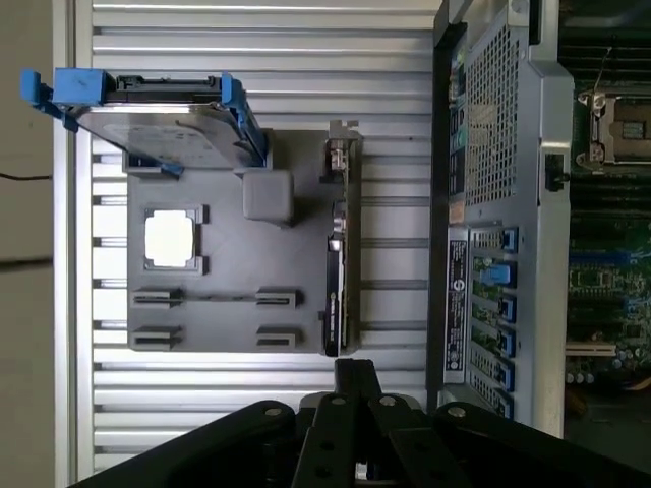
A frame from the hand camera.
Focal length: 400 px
The nearer to the camera, of the point at <189, 35> and the point at <133, 134>, is the point at <133, 134>.
The camera depth at the point at <336, 96> is 0.378 m.
In this image, the depth of the point at <403, 219> is roughly 0.380 m.
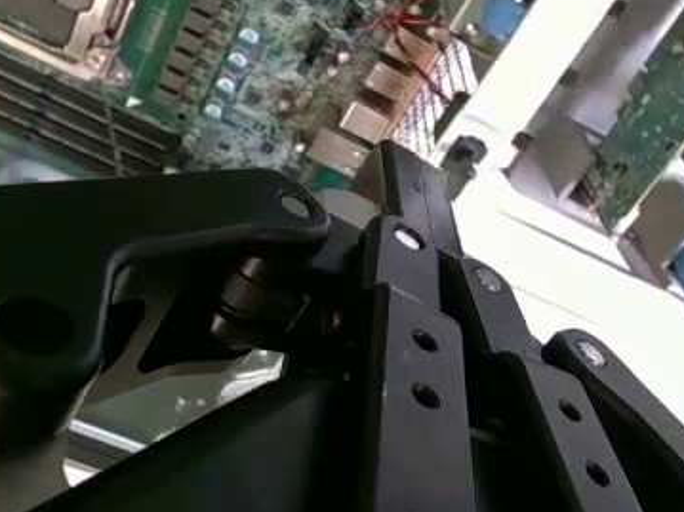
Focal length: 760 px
The nearer to the camera, of the point at <4, 484> and the point at <423, 305>, is the point at <4, 484>.
The camera depth at the point at <31, 98> is 0.357 m.
In this image, the depth of the point at <258, 12> is roughly 0.329 m.
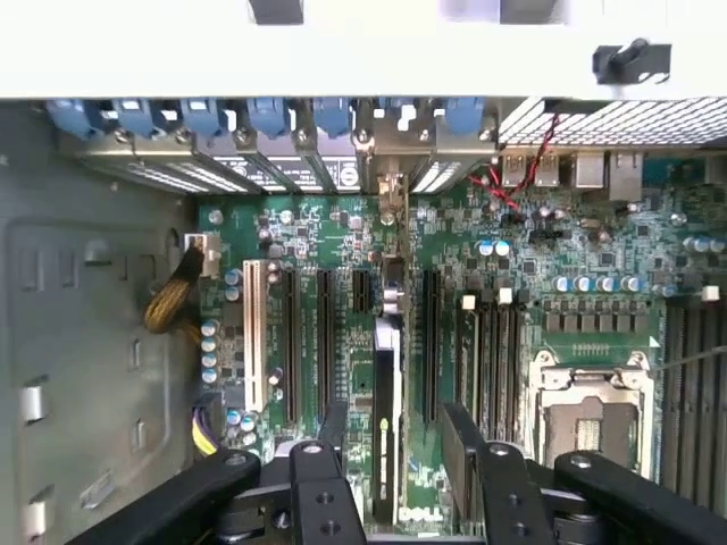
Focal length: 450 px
The camera depth at the point at <693, 265> is 0.259 m.
In this image, the depth of the point at <240, 496> is roughly 0.096 m.
